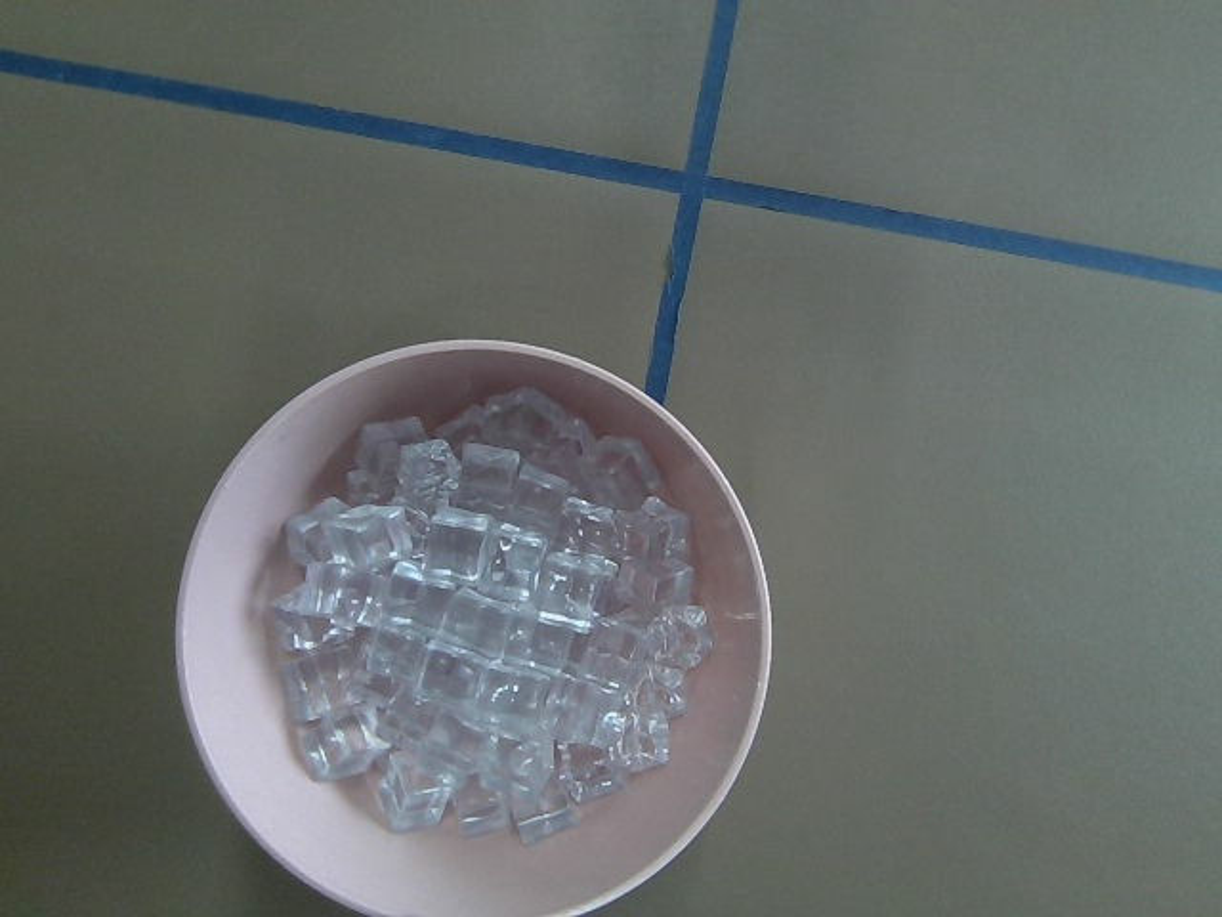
Suppose a sheet of paper hides the photo's right half. Would most of the pink bowl at pixel [319, 830] be hidden?
No
Compared with the left side of the image, does the right side show less or more of the pink bowl at pixel [319, 830]?
Less
